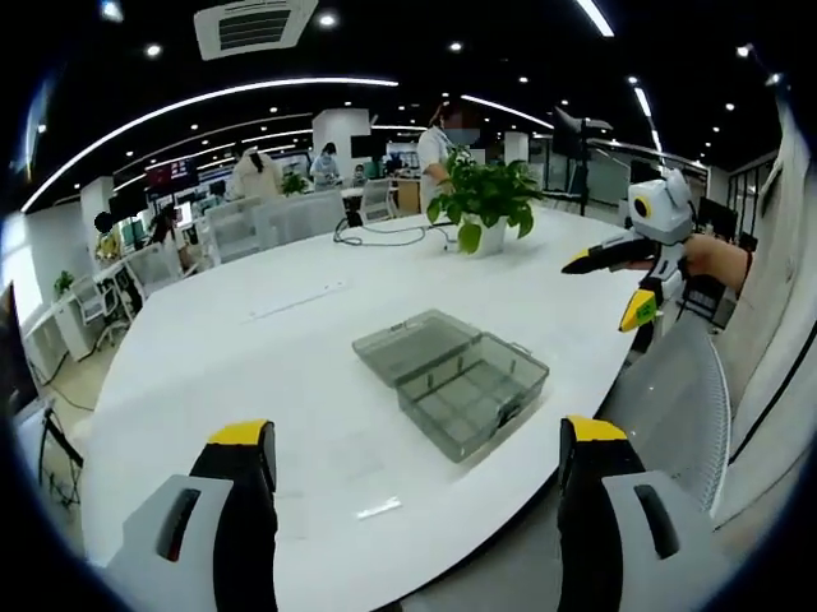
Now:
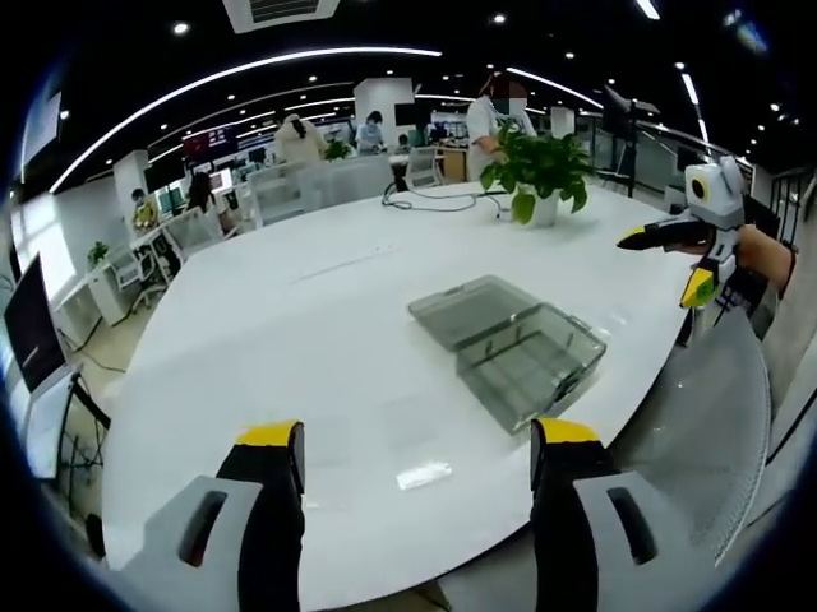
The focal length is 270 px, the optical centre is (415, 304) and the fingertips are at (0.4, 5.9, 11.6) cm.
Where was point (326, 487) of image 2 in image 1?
[288, 517]
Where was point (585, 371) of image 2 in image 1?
[526, 396]
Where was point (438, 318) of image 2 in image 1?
[381, 355]
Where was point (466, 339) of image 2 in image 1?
[408, 374]
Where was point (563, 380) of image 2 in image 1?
[503, 407]
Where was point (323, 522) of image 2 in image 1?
[287, 550]
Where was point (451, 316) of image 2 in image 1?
[394, 353]
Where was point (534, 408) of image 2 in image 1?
[478, 436]
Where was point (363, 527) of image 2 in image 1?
[324, 556]
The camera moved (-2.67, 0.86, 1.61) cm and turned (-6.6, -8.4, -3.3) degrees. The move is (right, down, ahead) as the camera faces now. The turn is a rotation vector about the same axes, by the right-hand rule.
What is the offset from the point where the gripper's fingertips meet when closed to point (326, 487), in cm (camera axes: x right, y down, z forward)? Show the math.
Match in image 1: (288, 517)
Lens distortion: too large to triangulate
Depth by eye ≈ 20.6 cm
Right of the camera ≈ -8.5 cm
Down from the camera ≈ 17.6 cm
From the fingertips = (right, down, depth) - fingertips = (-8.5, 17.6, 20.6) - (0.4, 5.9, 11.6) = (-8.9, 11.7, 9.0) cm
Between the fingers? no
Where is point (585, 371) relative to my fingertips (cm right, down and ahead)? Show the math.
Match in image 1: (526, 396)
Lens distortion: too large to triangulate
Depth by eye ≈ 25.0 cm
Right of the camera ≈ 19.0 cm
Down from the camera ≈ 7.4 cm
From the fingertips = (right, down, depth) - fingertips = (19.0, 7.4, 25.0) - (0.4, 5.9, 11.6) = (18.6, 1.5, 13.4) cm
Between the fingers? no
